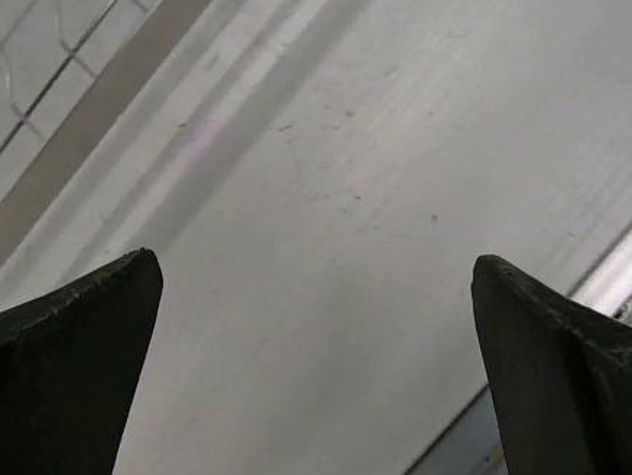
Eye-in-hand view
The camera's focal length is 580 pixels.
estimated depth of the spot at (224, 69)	11.6 inches
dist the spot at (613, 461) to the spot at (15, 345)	3.4 inches
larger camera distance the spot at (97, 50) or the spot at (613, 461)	The spot at (97, 50)
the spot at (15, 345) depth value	3.5 inches
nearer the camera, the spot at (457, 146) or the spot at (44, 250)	The spot at (457, 146)
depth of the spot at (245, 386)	11.8 inches
